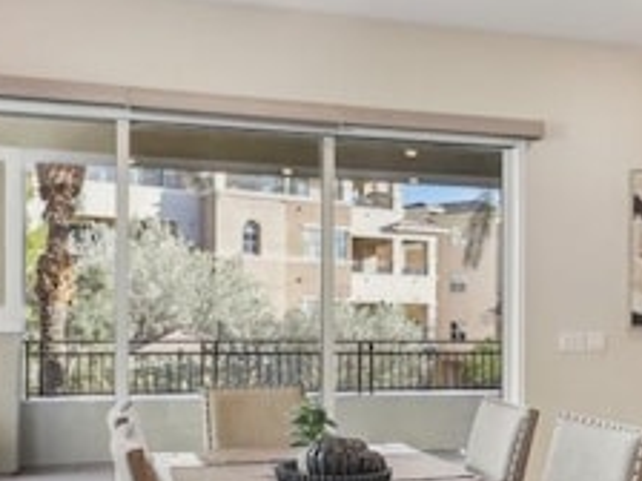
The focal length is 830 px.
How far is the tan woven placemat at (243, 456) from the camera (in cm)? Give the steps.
Opposite edges: (201, 456), (295, 454)
Actual size ≈ 33.2 cm
Size in the image = √((295 − 201)² + (456 − 454)²) = 94 px
Depth = focal length × actual size ÷ size in the image = 830 × 33.2 ÷ 94 = 293.1 cm
